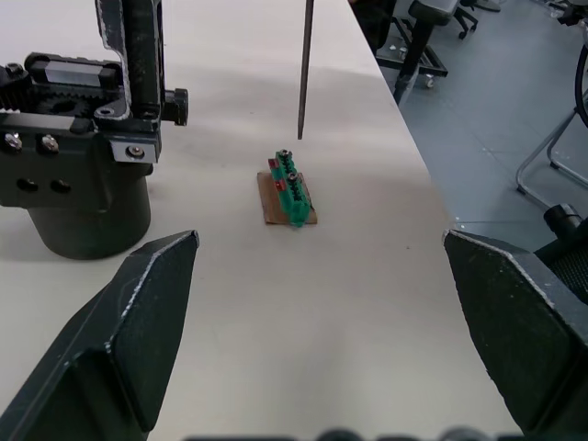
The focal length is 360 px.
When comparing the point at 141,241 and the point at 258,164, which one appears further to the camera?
the point at 258,164

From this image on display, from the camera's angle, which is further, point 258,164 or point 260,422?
point 258,164

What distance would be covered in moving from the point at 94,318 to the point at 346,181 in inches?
7.06

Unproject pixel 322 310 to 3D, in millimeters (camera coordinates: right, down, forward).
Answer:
(12, 40, 157)

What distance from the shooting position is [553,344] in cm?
6.2

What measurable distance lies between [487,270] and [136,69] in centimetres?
11.6

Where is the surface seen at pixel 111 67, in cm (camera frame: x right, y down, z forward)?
(-7.2, -5.9, 14.2)

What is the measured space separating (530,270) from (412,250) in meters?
0.120

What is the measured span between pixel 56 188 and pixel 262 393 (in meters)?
0.099

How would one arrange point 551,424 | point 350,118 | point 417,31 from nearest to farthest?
point 551,424
point 350,118
point 417,31

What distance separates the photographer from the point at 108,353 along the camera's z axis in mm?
56

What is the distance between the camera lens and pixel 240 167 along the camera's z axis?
0.216 m

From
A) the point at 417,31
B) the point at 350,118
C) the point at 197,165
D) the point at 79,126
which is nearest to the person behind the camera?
the point at 79,126

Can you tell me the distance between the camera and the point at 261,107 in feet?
0.876

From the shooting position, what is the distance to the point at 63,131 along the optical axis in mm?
110

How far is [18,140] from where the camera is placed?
107 mm

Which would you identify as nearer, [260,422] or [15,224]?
[260,422]

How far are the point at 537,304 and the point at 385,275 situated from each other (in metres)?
0.110

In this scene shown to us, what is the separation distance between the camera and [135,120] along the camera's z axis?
0.396 ft

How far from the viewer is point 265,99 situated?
0.904ft

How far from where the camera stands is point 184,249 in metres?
0.088

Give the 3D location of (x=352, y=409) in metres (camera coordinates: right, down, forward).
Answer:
(0.021, 0.069, 0.130)

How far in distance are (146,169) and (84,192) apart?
1.12 inches
